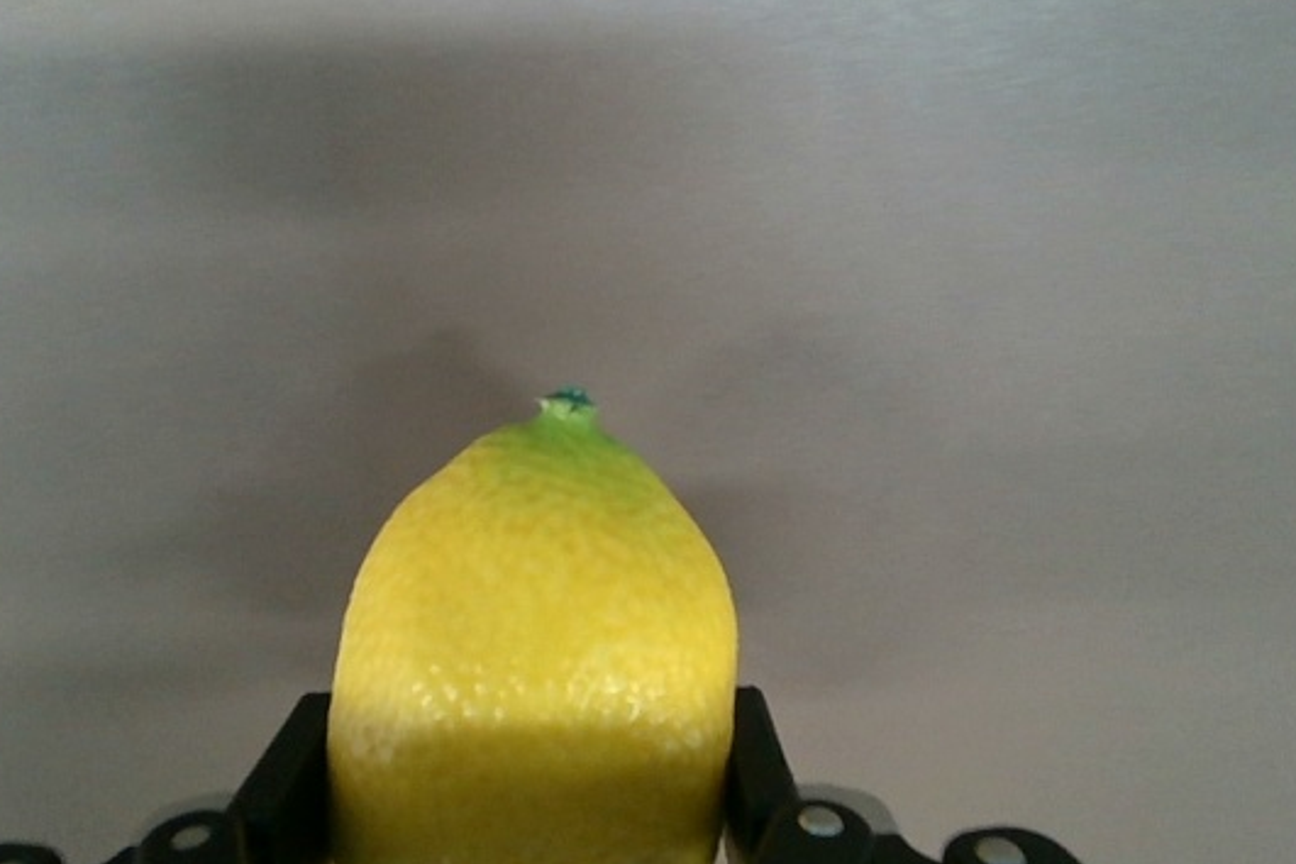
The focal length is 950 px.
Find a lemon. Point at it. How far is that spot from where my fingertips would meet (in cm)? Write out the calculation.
Where the fingertips would meet: pixel (532, 726), depth ≈ 16.4 cm
Lemon: pixel (530, 721), depth ≈ 11.6 cm
Ahead = object depth − fingertip depth = 11.6 − 16.4 = -4.8 cm
Right of the fingertips ≈ 0.3 cm
Down from the fingertips ≈ -1.8 cm
Straight-line distance = √(ahead² + right² + down²) = √((-4.8)² + 0.3² + (-1.8)²) = 5.1 cm
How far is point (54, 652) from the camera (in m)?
0.216
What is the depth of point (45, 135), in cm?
17.5
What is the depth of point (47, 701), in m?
0.221
